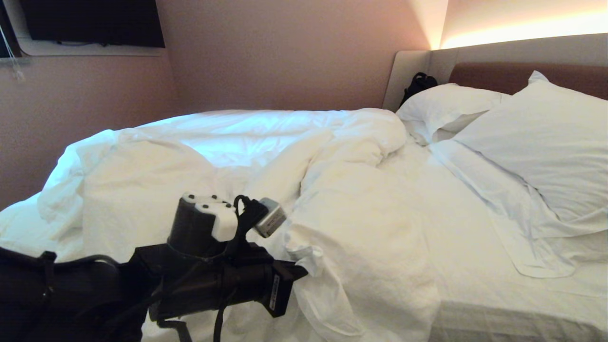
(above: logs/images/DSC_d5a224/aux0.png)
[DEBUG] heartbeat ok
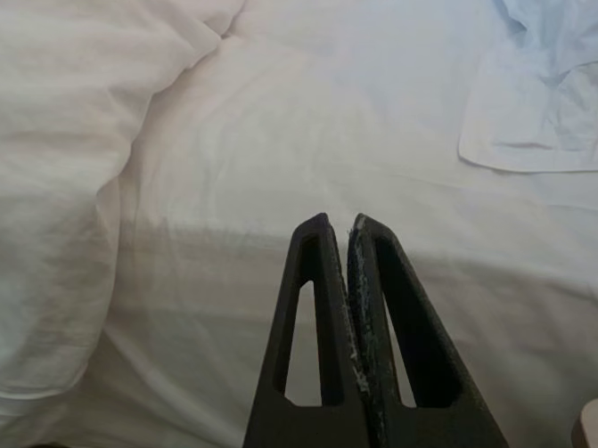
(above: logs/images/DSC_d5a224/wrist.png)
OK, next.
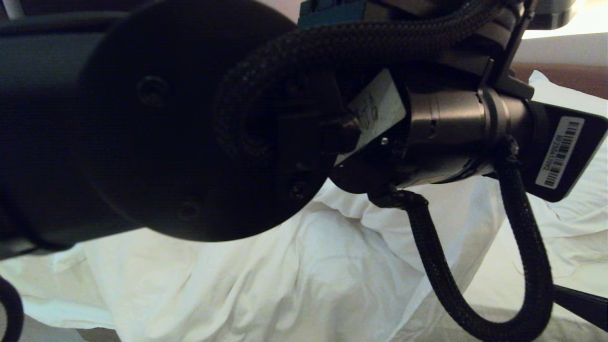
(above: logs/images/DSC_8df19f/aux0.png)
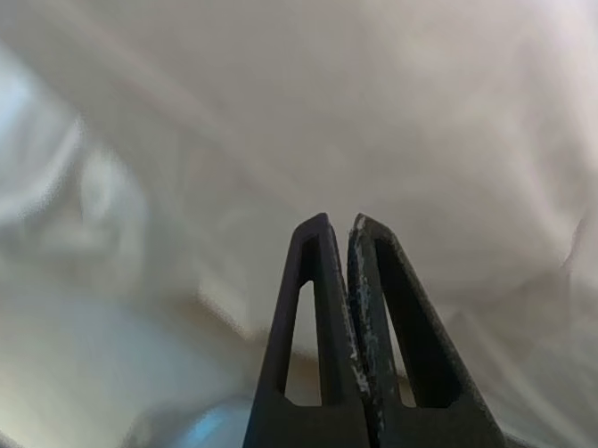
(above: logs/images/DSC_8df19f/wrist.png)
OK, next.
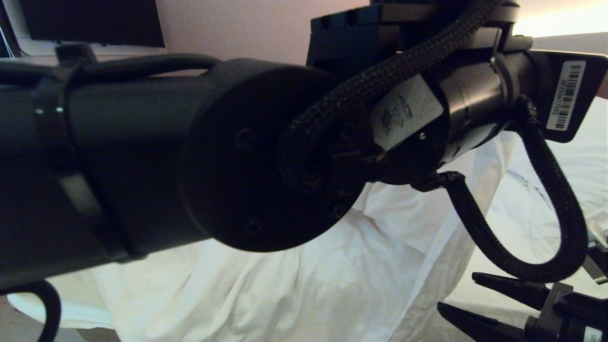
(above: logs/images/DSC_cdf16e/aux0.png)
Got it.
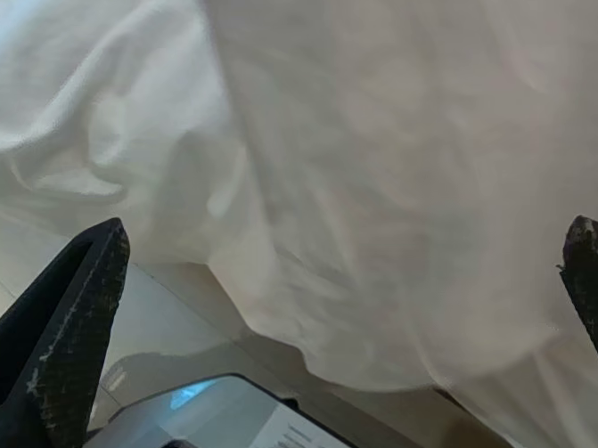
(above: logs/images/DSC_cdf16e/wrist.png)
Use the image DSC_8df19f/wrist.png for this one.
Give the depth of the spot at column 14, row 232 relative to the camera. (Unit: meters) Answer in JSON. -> {"answer_m": 0.551}
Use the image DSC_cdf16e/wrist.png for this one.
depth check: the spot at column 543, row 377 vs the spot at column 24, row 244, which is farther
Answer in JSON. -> {"answer": "spot at column 24, row 244"}
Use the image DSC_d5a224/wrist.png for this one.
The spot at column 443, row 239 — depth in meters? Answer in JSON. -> {"answer_m": 0.371}
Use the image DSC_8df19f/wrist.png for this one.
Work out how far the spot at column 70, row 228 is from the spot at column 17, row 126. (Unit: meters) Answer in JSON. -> {"answer_m": 0.122}
